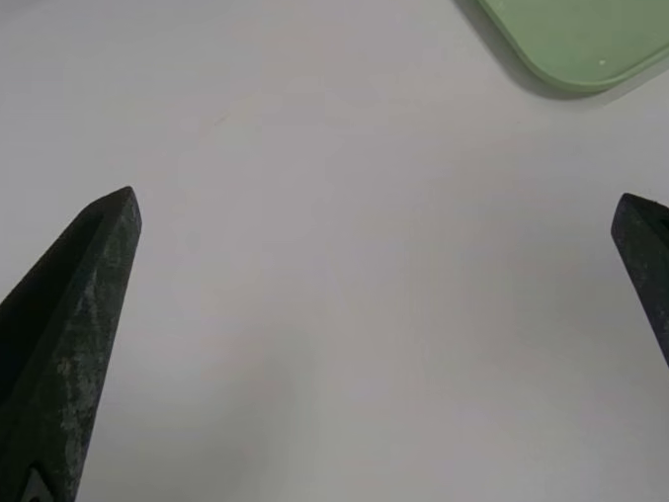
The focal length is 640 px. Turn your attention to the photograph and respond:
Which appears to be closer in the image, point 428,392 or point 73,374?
point 73,374

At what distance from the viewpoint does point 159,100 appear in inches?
13.50

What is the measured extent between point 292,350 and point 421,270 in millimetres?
71

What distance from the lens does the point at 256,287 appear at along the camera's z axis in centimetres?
31.2

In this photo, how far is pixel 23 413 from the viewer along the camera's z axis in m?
0.073

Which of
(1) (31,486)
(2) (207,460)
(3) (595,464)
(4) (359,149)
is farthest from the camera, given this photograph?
(4) (359,149)

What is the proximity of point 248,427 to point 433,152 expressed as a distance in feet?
0.520

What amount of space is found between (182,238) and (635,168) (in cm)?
22.3

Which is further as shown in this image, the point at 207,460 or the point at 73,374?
the point at 207,460

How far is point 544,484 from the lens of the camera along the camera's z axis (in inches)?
10.79

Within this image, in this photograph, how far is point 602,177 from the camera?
0.986ft

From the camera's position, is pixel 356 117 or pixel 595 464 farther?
pixel 356 117

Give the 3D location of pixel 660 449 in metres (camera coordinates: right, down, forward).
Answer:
(0.138, 0.084, 0.271)

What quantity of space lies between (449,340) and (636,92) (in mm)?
151

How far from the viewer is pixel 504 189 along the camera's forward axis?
1.003ft

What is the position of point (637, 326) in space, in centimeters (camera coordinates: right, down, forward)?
(13.4, 3.3, 28.3)

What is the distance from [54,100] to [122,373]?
6.27 inches

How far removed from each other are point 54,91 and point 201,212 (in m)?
0.118

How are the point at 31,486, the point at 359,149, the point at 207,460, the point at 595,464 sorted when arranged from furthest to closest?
the point at 359,149 → the point at 207,460 → the point at 595,464 → the point at 31,486

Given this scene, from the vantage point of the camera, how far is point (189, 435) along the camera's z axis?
0.984ft

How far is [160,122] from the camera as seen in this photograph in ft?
1.115

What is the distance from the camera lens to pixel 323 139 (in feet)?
1.064

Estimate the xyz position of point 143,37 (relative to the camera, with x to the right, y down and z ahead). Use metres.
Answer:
(-0.108, -0.121, 0.354)
